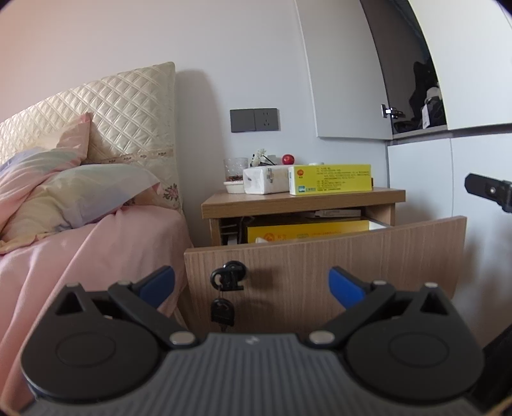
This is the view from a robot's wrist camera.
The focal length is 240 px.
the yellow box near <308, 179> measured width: 5.2 centimetres
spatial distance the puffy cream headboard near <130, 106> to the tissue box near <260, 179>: 51.6 centimetres
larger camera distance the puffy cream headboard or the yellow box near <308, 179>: the puffy cream headboard
